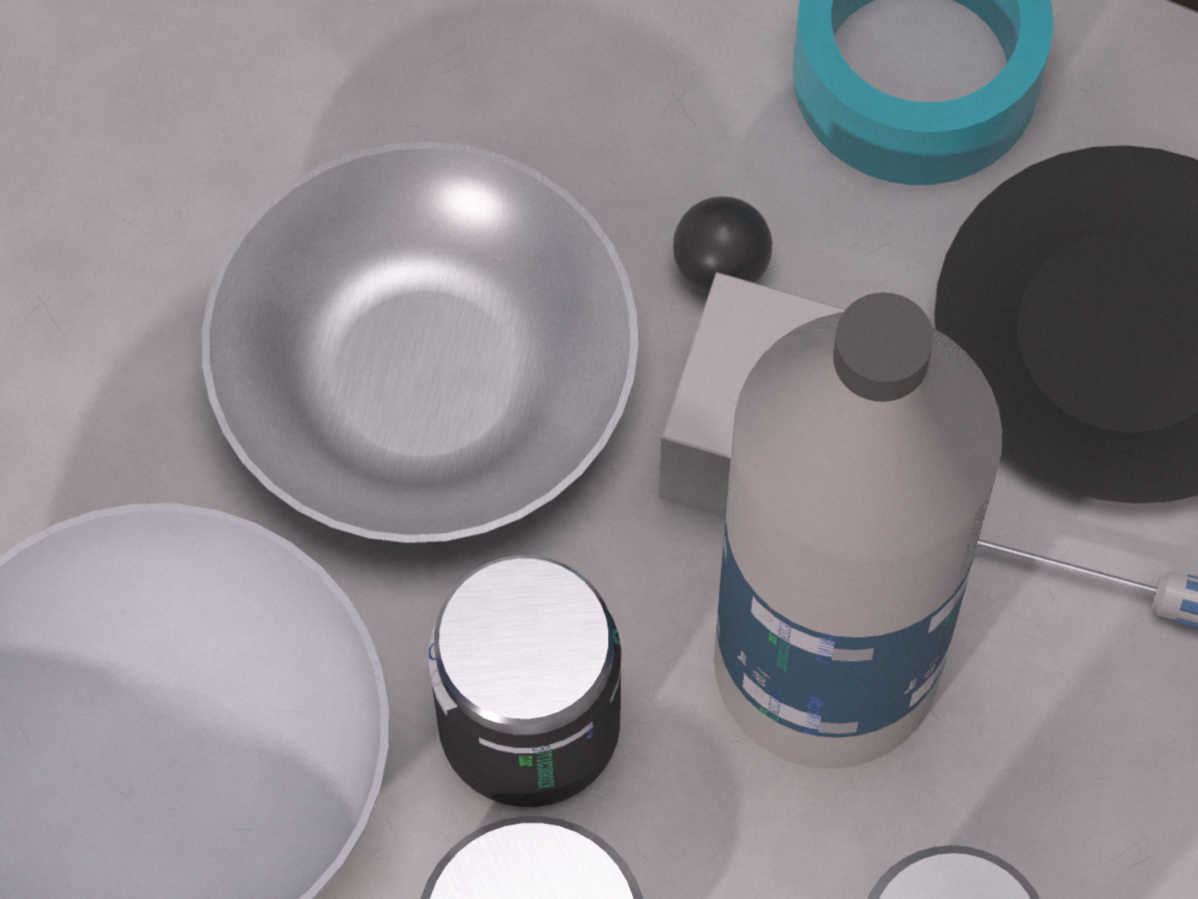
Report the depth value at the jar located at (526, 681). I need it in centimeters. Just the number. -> 128
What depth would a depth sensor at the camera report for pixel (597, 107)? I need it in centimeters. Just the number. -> 148
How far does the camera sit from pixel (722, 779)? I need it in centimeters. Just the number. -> 138
